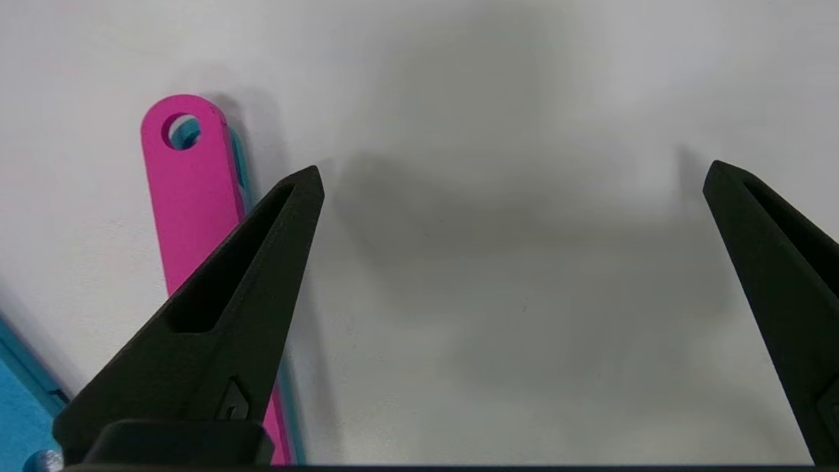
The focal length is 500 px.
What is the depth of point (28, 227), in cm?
13.0
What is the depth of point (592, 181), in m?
0.143
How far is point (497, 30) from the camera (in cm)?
14.6
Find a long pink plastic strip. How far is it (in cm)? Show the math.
Position in the image: (197, 202)
Endpoints: (151, 198), (237, 184)
Apparent span = sqrt((237 - 151)^2 + (198 - 184)^2) = 87 px
Real span: about 2.1 cm
Distance = focal length * real span / apparent span = 500 * 2.1 / 87 = 12.1 cm
